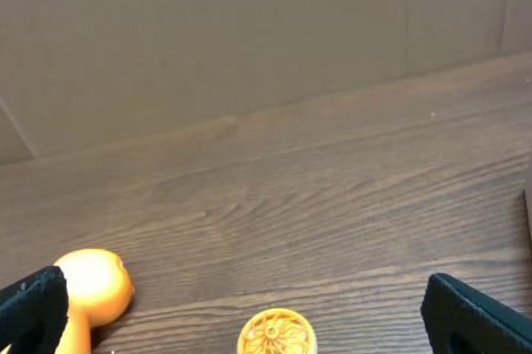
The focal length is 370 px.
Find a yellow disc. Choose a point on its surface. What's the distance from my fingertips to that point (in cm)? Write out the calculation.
Where the fingertips would meet: at (245, 285), depth ≈ 9.5 cm
Yellow disc: at (275, 334), depth ≈ 23.6 cm
Ahead = object depth − fingertip depth = 23.6 − 9.5 = 14.1 cm
Right of the fingertips ≈ 1.8 cm
Down from the fingertips ≈ 8.2 cm
Straight-line distance = √(ahead² + right² + down²) = √(14.1² + 1.8² + 8.2²) = 16.4 cm
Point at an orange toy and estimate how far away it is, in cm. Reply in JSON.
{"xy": [94, 286], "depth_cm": 27.8}
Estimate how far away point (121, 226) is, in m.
0.418
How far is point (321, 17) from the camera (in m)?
0.540
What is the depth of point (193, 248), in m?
0.358
